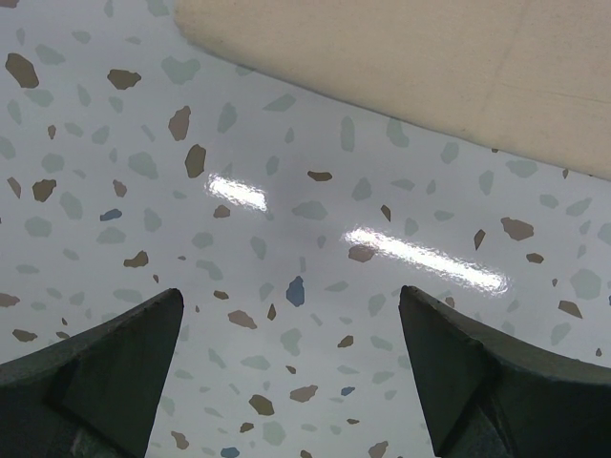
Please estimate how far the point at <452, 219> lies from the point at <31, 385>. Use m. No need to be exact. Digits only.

0.21

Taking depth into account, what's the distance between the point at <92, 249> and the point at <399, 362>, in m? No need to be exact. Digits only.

0.22

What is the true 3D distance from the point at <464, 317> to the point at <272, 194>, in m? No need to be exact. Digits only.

0.14

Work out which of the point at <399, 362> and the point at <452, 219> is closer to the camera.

point at <452, 219>

